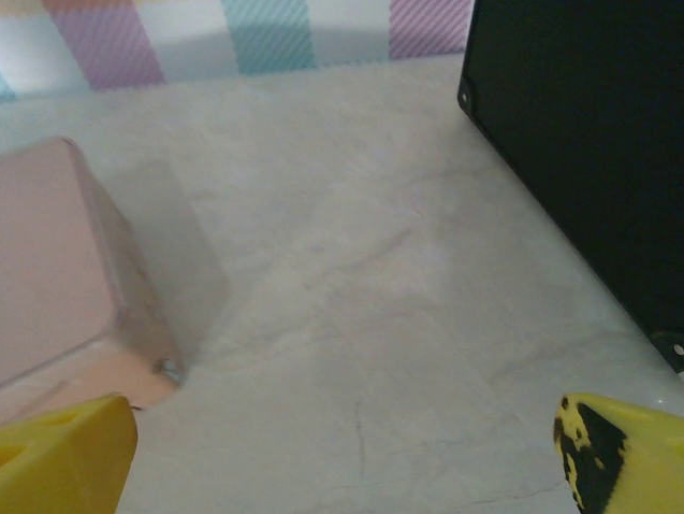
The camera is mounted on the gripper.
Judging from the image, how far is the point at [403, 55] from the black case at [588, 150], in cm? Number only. 29.8
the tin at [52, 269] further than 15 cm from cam yes
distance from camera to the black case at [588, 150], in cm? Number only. 26.0
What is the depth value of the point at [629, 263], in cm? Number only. 25.7
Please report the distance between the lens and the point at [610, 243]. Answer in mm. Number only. 267
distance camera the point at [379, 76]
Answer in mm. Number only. 453
